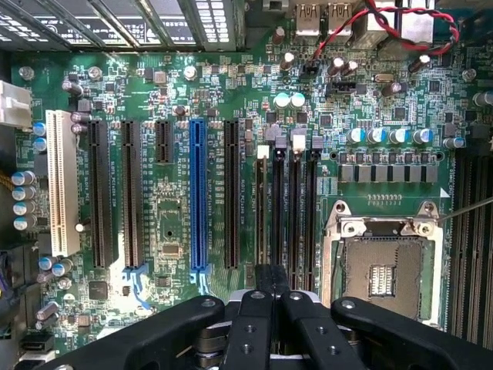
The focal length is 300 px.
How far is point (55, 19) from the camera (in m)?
0.185
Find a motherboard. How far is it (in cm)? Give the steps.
Position in the image: (186, 169)
Edge pixels: (18, 197), (455, 169)
Apparent span = sqrt((455 - 18)^2 + (197 - 169)^2) = 438 px
Actual span ≈ 27.2 cm
Depth = focal length * actual span / apparent span = 300 * 27.2 / 438 = 18.6 cm
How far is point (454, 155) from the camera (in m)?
0.189
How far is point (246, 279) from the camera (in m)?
0.196
